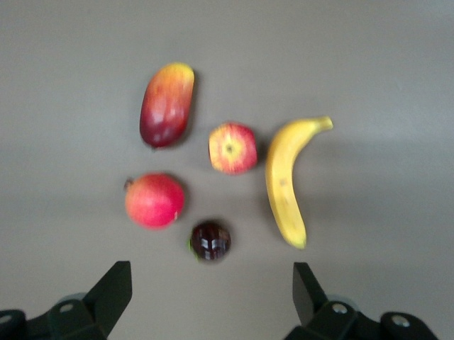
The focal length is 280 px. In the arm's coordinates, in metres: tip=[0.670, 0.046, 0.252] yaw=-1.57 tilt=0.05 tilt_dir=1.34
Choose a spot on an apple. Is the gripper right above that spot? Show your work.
Apple: pixel (232, 148)
Where the gripper would land: (231, 200)
Gap right in the image ≈ 0.006 m
Gap up in the image ≈ 0.079 m
Image right, in the arm's axes = (cos(yaw), sin(yaw)) = (cos(-1.57), sin(-1.57)) = (0.001, -1.000)
Image up, in the arm's axes = (-sin(yaw), cos(yaw)) = (1.000, 0.001)
Move = gap right · image right + gap up · image up = 0.006 · (0.001, -1.000) + 0.079 · (1.000, 0.001) = (0.079, -0.006) m
Goal = tip + move = (0.670, 0.046) + (0.079, -0.006) = (0.749, 0.040) m
Length of the move = √(0.079² + (-0.006)²) = 0.079 m
Lined up (within 0.02 m)? 0.079 ≥ 0.02, so no
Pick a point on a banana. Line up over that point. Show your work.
Banana: pixel (295, 134)
Where the gripper would land: (231, 200)
Gap right in the image ≈ 0.091 m
Gap up in the image ≈ 0.095 m
Image right, in the arm's axes = (cos(yaw), sin(yaw)) = (cos(-1.57), sin(-1.57)) = (0.001, -1.000)
Image up, in the arm's axes = (-sin(yaw), cos(yaw)) = (1.000, 0.001)
Move = gap right · image right + gap up · image up = 0.091 · (0.001, -1.000) + 0.095 · (1.000, 0.001) = (0.095, -0.091) m
Goal = tip + move = (0.670, 0.046) + (0.095, -0.091) = (0.765, -0.045) m
Length of the move = √(0.095² + (-0.091)²) = 0.132 m
Lined up to begin with (within 0.02 m)? 0.132 ≥ 0.02, so no
